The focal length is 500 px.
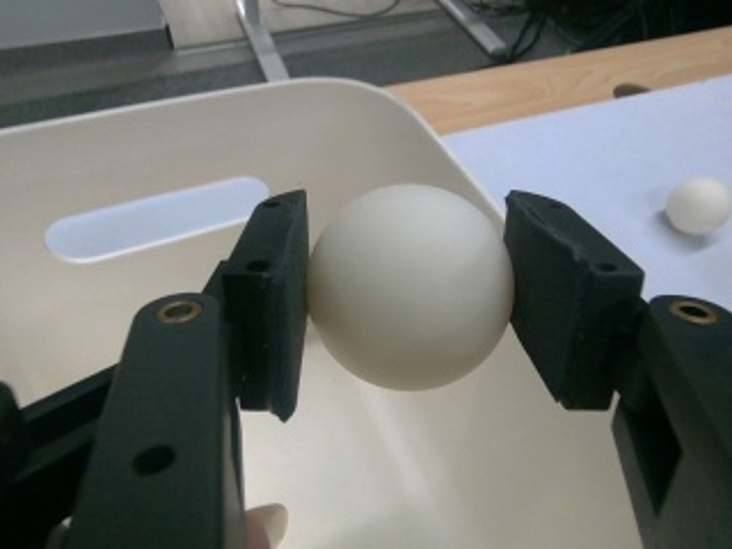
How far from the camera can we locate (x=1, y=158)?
15.3cm

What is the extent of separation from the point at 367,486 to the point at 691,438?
0.20m

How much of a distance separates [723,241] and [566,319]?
34.9 cm

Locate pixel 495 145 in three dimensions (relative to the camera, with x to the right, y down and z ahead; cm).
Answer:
(10.4, -10.4, 39.6)

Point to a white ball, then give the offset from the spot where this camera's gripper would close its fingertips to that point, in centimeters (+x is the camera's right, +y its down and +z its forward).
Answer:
(410, 284), offset (0.2, 0.7, -0.8)

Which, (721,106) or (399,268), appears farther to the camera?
(721,106)

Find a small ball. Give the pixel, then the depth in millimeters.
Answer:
(698, 204), 329 millimeters

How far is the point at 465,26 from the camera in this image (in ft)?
6.12

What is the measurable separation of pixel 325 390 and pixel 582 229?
19.6 centimetres

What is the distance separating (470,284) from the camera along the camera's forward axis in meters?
0.10

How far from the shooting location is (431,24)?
6.218 feet

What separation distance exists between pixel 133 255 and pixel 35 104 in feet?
5.18

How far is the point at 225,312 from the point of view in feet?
0.27

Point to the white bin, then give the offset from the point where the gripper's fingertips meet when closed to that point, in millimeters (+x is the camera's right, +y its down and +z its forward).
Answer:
[30,284], offset (-133, 9, 81)

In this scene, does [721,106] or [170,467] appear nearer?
[170,467]

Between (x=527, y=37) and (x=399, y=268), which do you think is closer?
(x=399, y=268)

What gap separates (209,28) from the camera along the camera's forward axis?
1.74 meters

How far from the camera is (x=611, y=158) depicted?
15.59 inches

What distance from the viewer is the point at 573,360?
8.5 cm

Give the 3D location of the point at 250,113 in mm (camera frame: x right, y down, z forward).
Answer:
(-41, -57, 176)
